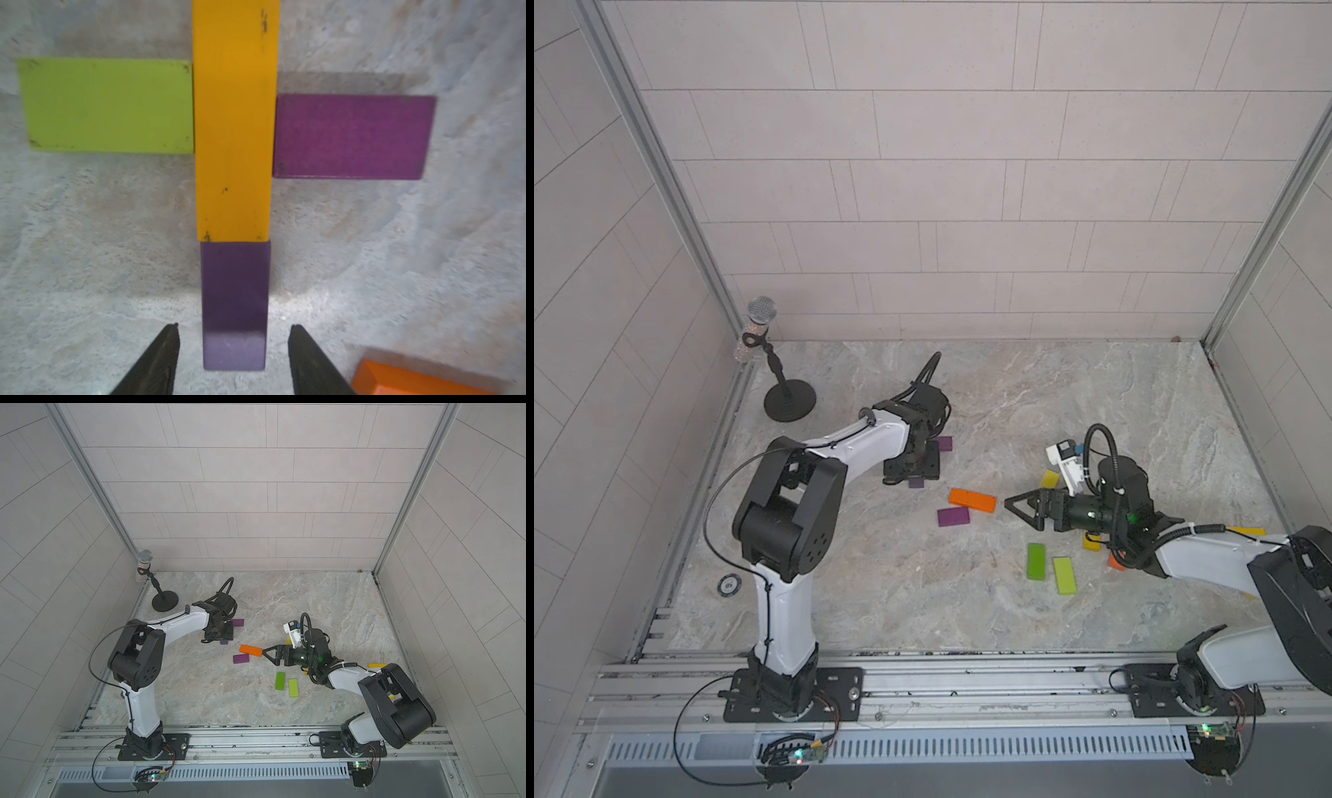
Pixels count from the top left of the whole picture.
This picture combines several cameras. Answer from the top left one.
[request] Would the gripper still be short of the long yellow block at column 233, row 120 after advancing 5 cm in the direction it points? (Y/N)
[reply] N
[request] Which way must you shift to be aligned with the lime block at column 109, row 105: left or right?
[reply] left
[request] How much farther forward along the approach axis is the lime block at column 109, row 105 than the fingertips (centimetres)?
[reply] 2.2 cm
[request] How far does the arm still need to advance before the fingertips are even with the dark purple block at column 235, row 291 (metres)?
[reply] 0.006 m
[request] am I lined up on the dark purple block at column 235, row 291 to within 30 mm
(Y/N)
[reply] Y
